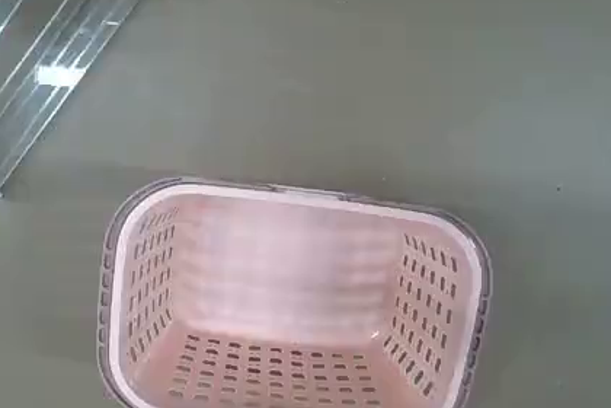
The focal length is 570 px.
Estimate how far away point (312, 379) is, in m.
0.550
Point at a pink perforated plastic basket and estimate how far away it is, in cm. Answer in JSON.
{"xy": [293, 321], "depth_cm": 61.6}
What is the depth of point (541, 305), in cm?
62.3
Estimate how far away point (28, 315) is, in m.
0.617
